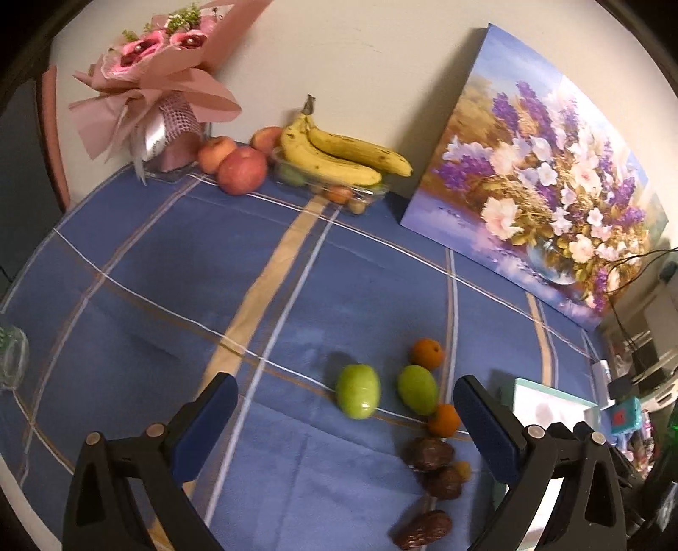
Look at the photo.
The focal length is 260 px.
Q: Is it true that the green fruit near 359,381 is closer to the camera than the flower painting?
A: yes
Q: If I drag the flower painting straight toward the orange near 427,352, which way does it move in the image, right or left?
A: left
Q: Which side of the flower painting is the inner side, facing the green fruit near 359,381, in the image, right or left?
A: left
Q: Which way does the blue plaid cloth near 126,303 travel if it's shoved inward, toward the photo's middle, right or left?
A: right
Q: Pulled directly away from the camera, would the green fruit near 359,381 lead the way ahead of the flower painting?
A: no
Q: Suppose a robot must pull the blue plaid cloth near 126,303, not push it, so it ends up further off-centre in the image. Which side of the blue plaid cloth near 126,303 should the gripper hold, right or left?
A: left
